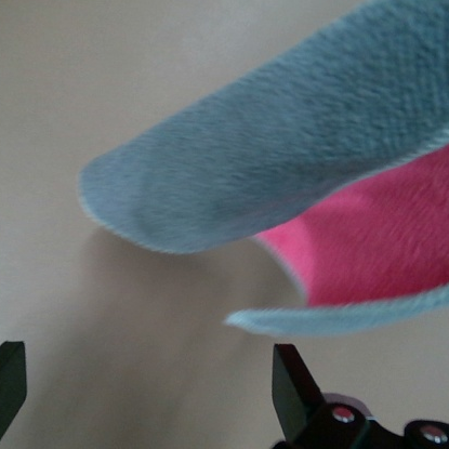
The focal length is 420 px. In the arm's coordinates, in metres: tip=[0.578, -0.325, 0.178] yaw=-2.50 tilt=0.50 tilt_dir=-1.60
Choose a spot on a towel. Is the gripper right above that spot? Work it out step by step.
Towel: pixel (388, 86)
Where the gripper would land: (90, 338)
Gap right in the image ≈ 0.073 m
Gap up in the image ≈ 0.093 m
Image right, in the arm's axes = (cos(yaw), sin(yaw)) = (cos(-2.50), sin(-2.50)) = (-0.801, -0.598)
Image up, in the arm's axes = (-sin(yaw), cos(yaw)) = (0.598, -0.801)
Move = gap right · image right + gap up · image up = 0.073 · (-0.801, -0.598) + 0.093 · (0.598, -0.801) = (-0.003, -0.118) m
New position = tip + move = (0.578, -0.325) + (-0.003, -0.118) = (0.575, -0.443) m
Length of the move = √((-0.003)² + (-0.118)²) = 0.118 m
Lined up (within 0.02 m)? 0.118 ≥ 0.02, so no
